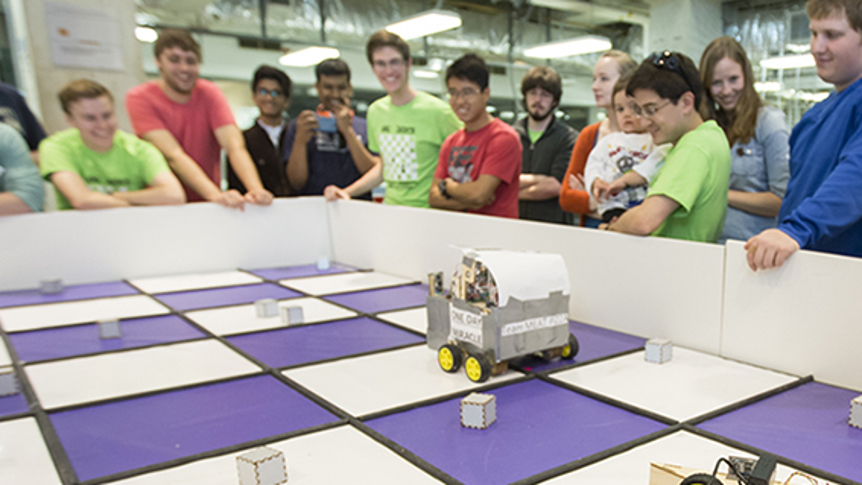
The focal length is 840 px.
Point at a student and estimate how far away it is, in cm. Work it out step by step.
Pixel: (745, 139)
Endpoints: (725, 37), (763, 228)
Span in the image = √((763 - 725)² + (228 - 37)²) = 195 px
Real span ≈ 49.4 cm
Distance from the camera = focal length × real span / span in the image = 840 × 49.4 / 195 = 212.8 cm
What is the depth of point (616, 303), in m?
1.949
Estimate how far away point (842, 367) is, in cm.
155.0
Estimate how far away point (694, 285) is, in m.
1.768
